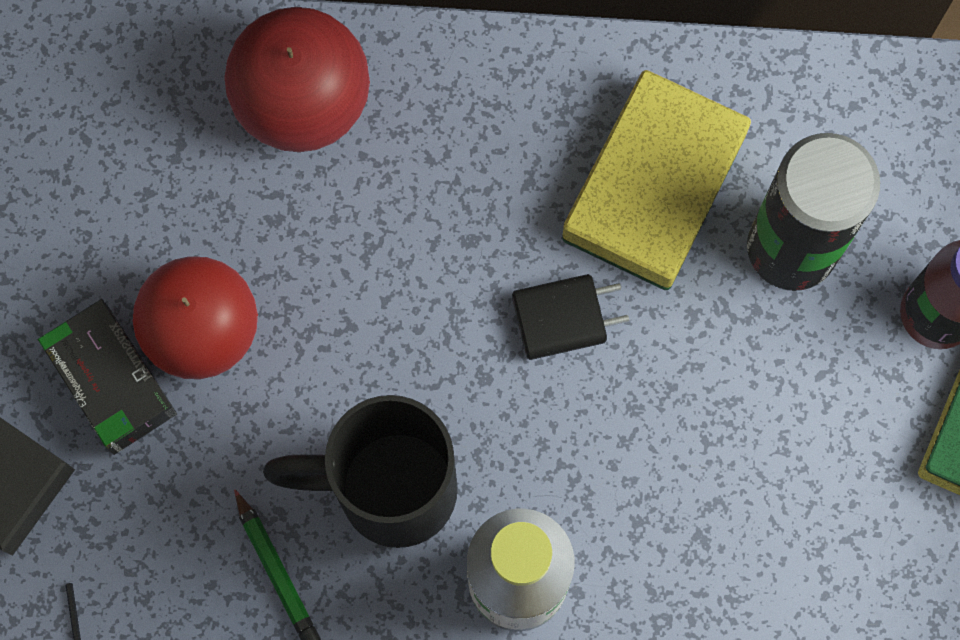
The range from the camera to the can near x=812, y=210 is 1020 millimetres.
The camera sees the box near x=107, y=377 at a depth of 1112 millimetres.
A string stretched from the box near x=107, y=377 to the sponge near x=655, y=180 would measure 328 millimetres.
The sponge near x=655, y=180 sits 1133 millimetres from the camera.
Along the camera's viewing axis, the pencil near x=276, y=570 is 1103 millimetres out.
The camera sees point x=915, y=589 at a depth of 1108 millimetres.
